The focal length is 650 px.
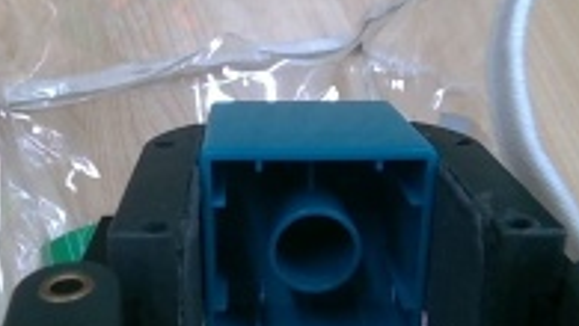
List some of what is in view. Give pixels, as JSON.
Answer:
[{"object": "blue brick", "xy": [316, 226]}]

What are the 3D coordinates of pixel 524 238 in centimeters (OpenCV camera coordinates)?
(2.4, 0.8, 6.8)

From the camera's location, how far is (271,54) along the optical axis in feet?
1.081

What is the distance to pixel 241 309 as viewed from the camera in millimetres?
88

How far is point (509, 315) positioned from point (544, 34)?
350 mm

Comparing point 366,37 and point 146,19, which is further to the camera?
point 366,37

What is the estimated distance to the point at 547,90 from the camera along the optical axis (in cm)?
36.9

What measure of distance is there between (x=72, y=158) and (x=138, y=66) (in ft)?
0.182

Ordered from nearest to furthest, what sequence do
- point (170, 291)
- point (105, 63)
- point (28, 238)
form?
point (170, 291) < point (28, 238) < point (105, 63)

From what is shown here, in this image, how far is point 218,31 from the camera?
0.330 meters

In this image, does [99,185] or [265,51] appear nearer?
[99,185]

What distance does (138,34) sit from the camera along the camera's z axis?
317 mm

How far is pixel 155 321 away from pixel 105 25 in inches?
10.72

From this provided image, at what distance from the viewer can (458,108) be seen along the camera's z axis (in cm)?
34.8

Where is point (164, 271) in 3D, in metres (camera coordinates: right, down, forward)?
(-0.013, 0.011, 0.067)

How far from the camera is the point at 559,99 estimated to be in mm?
369

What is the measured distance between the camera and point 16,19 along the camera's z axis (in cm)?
30.5

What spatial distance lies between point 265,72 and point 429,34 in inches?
3.92
